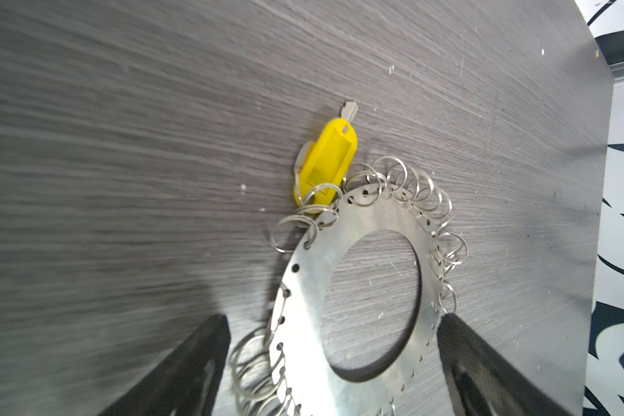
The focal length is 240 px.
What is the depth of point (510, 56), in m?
0.242
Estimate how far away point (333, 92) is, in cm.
13.0
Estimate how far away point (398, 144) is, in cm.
16.0
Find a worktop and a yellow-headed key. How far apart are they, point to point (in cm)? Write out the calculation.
Worktop: pixel (125, 134), depth ≈ 8.4 cm
Yellow-headed key: pixel (325, 163), depth ≈ 12.2 cm
Difference across the image ≈ 7.0 cm
Depth difference = 12.2 − 8.4 = 3.8 cm
Straight-line distance = √(difference across the image² + depth difference²) = √(7.0² + 3.8²) = 8.0 cm
